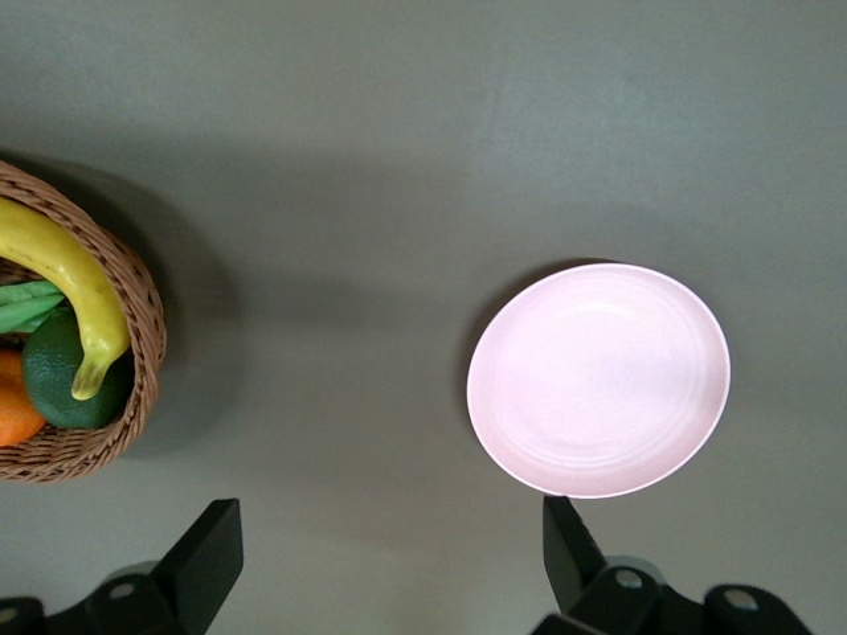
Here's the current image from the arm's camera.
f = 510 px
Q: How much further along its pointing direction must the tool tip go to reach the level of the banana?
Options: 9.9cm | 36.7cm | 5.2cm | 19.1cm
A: 19.1cm
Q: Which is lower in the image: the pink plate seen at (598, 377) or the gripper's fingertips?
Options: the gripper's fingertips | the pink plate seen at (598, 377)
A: the gripper's fingertips
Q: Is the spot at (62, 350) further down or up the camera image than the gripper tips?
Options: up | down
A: up
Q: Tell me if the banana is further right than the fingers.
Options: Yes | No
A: No
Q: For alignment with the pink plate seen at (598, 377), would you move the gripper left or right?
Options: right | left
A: right
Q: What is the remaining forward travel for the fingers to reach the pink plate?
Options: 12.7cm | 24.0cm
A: 24.0cm
